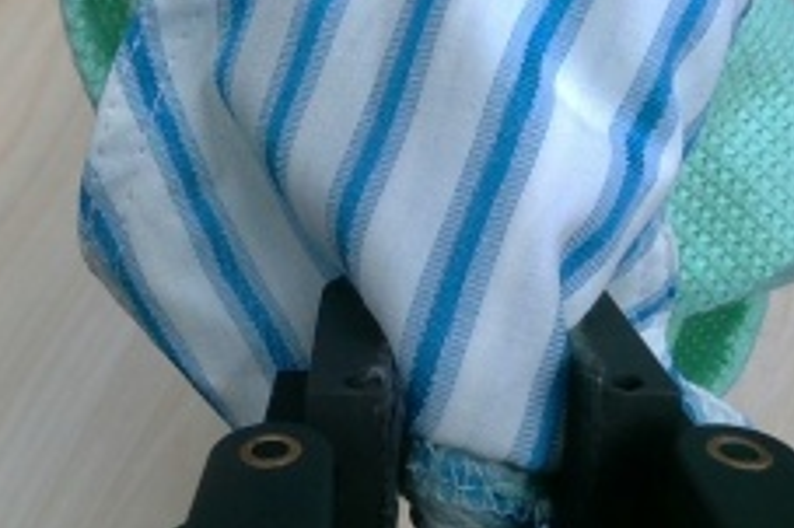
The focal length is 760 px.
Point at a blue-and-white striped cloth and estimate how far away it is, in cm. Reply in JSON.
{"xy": [414, 75], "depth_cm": 8.3}
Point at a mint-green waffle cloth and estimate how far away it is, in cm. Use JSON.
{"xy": [781, 204], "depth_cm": 10.6}
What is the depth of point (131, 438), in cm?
25.8
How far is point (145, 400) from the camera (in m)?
0.262
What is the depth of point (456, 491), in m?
0.086
